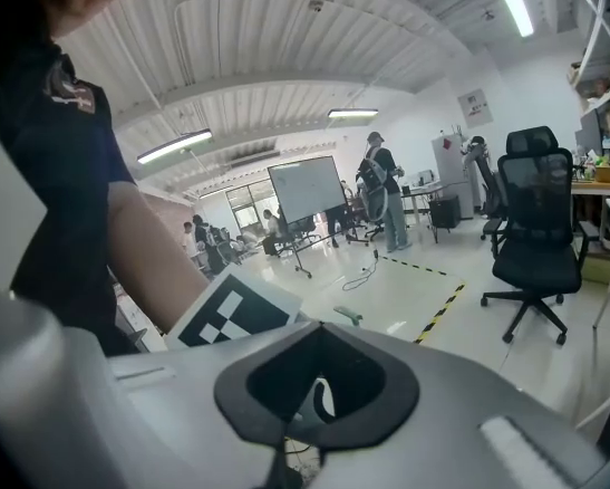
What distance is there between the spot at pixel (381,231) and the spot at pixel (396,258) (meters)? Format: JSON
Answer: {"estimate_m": 1.31}
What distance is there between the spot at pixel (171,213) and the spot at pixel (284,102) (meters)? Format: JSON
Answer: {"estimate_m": 4.07}
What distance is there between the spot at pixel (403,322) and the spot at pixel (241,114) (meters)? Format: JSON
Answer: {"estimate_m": 3.87}
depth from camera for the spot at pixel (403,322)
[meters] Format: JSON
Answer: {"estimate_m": 1.09}
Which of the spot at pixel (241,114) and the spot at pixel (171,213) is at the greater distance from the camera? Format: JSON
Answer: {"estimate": "spot at pixel (171,213)"}
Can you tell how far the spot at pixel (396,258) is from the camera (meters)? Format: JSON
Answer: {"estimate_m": 2.04}
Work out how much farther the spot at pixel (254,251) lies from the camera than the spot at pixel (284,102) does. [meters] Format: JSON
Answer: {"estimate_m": 2.39}
